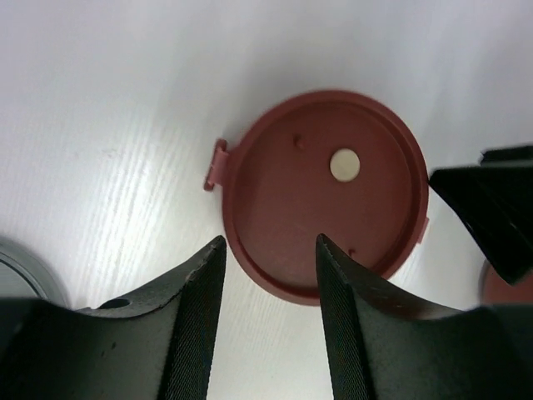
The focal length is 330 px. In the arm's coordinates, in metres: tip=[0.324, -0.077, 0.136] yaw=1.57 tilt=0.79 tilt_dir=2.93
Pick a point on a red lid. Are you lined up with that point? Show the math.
Red lid: pixel (330, 164)
Going straight down, the gripper lands at: (248, 219)
Offset right in the picture: about 0.054 m
Offset up in the picture: about 0.035 m
Picture right, in the arm's axes = (cos(yaw), sin(yaw)) = (cos(1.57), sin(1.57)) = (0.001, 1.000)
Picture up, in the arm's axes = (-sin(yaw), cos(yaw)) = (-1.000, 0.001)
Move = offset right * picture right + offset up * picture up = 0.054 * (0.001, 1.000) + 0.035 * (-1.000, 0.001) = (-0.035, 0.054) m
Target = tip + move = (0.324, -0.077) + (-0.035, 0.054) = (0.289, -0.023) m
Length of the move = sqrt((-0.035)^2 + 0.054^2) = 0.064 m
Lined up (within 0.02 m)? 0.064 >= 0.02, so no
